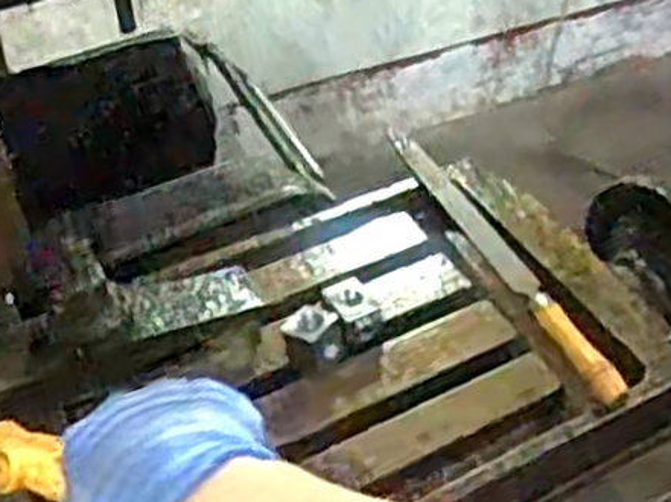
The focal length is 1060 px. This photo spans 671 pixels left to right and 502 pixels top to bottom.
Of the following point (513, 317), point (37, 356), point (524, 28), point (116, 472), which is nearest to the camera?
point (116, 472)

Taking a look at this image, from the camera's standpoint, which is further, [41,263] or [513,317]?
[513,317]

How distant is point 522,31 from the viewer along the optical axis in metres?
2.217

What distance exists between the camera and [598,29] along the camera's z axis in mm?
2309

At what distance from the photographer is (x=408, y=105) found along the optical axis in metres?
2.200

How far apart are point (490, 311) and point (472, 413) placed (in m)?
0.078

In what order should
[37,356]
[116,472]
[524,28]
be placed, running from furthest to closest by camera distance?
[524,28] > [37,356] > [116,472]

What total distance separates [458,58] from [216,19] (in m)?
0.556

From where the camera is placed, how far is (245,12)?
1.901m

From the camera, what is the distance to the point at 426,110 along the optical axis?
2244 millimetres

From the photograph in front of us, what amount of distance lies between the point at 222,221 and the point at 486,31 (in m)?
1.566

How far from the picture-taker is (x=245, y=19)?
1.913 m

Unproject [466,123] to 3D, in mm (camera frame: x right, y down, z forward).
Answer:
(293, -285, 2355)

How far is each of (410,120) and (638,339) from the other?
1.632 metres

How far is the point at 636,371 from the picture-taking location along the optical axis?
0.640m

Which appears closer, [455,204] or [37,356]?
[37,356]

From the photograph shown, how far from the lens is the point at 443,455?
0.610 metres

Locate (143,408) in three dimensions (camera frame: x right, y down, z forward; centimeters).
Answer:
(-8.5, 6.9, 48.7)

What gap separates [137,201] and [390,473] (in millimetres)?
247

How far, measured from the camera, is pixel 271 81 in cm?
201.8

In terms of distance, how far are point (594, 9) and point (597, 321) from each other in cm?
172.8

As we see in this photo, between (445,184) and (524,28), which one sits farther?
(524,28)

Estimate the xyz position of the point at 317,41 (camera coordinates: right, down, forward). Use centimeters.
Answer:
(-3.5, -39.7, 199.3)
